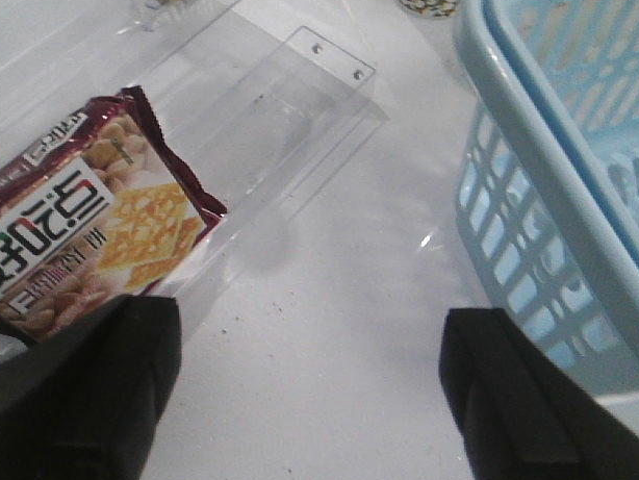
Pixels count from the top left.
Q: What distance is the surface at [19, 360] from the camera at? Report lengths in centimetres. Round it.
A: The distance between the lens and the surface at [19, 360] is 8 centimetres.
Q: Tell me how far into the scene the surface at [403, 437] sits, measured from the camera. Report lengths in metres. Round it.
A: Looking through the camera, the surface at [403, 437] is about 0.32 metres away.
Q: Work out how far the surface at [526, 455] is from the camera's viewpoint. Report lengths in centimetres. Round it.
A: Relative to the camera, the surface at [526, 455] sits at a depth of 7 centimetres.
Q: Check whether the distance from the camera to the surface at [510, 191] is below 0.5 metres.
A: Yes
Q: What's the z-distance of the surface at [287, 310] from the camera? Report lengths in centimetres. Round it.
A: In this image, the depth of the surface at [287, 310] is roughly 36 centimetres.
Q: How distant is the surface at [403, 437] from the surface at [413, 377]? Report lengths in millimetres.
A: The surface at [413, 377] and the surface at [403, 437] sit about 37 millimetres from each other.
